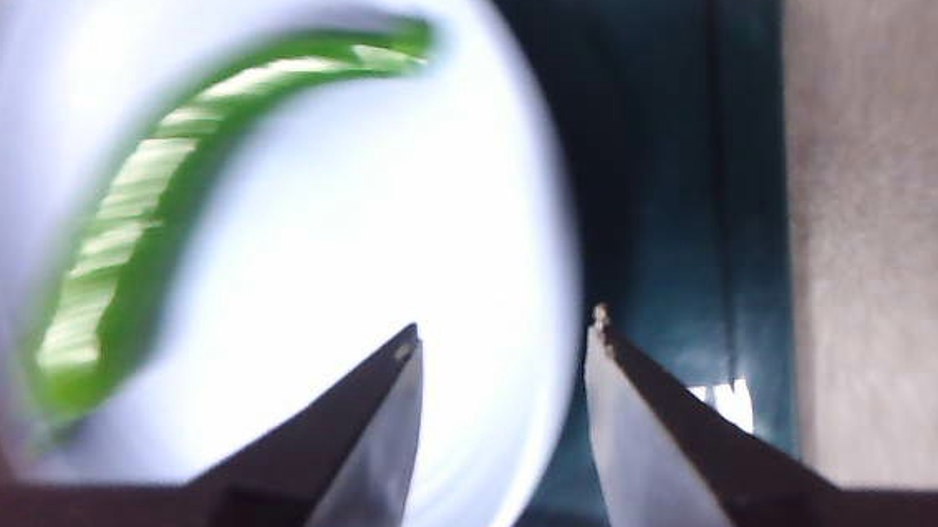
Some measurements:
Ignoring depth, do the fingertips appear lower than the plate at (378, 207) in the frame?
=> yes
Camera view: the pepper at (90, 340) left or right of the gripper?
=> left
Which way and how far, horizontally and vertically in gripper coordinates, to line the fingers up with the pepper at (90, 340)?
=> left 118 mm, down 42 mm
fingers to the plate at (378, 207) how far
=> 85 mm
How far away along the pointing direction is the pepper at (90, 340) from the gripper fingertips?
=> 79 mm
